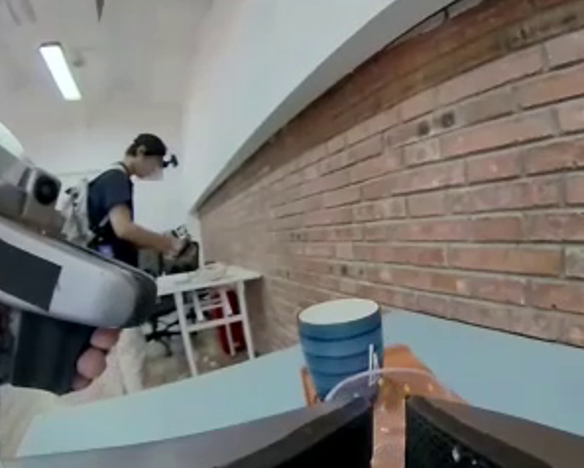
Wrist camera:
[INFO] the blue mug located at (337, 341) depth (from camera) (millimetres): 227
[INFO] the surface at (504, 170) camera depth (millimetres): 430
[INFO] the surface at (195, 386) observed depth (millimetres): 483
